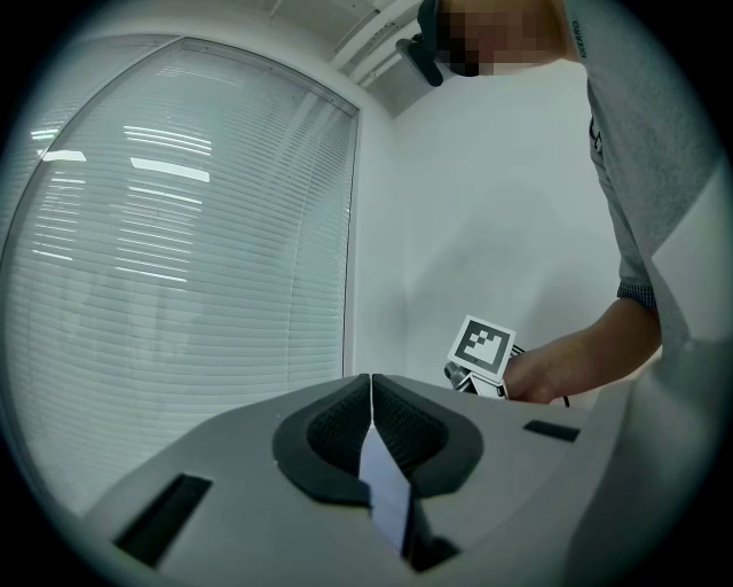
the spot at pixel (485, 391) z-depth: 16.5cm
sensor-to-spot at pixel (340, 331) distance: 50.5cm
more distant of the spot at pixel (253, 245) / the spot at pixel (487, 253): the spot at pixel (487, 253)
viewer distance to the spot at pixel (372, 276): 61.5cm
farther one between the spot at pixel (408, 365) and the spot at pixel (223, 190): the spot at pixel (408, 365)
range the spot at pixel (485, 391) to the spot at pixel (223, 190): 66.3cm
